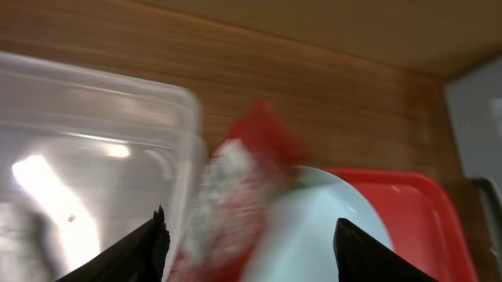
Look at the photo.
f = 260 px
<question>Would a move to the left bring the gripper in line with the red tray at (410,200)? Answer yes or no.</question>
<answer>no</answer>
<question>Quick one: depth of the red tray? Give it in meters. Answer in a sentence.</question>
<answer>From the lens, the red tray is about 0.313 m away.</answer>
